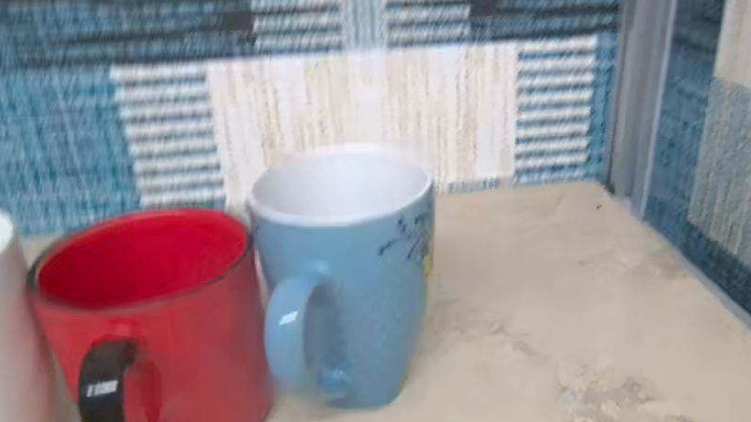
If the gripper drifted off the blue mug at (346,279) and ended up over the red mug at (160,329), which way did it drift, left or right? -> Left.
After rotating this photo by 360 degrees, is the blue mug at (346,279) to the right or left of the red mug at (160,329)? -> Right.
